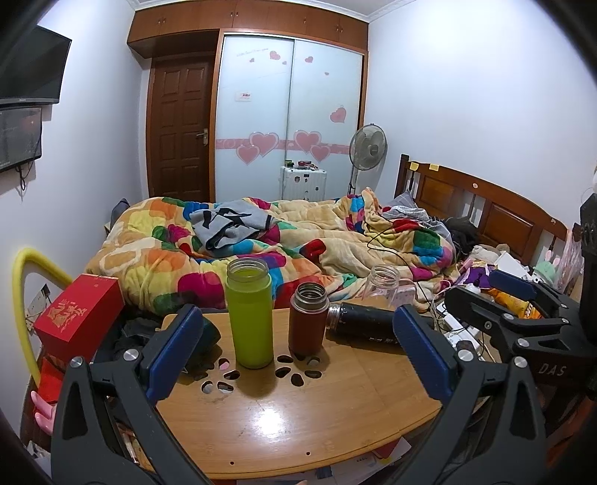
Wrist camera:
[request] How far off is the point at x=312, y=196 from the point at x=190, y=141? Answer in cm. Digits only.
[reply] 167
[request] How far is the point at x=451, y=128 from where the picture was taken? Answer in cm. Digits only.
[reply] 115
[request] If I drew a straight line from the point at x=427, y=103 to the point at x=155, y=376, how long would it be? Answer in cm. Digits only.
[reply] 194
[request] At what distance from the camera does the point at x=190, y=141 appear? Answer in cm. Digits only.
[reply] 233
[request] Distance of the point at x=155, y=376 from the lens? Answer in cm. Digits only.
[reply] 6
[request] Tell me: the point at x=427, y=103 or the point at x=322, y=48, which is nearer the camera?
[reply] point at x=427, y=103
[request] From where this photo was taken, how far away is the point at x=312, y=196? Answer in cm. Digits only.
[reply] 194
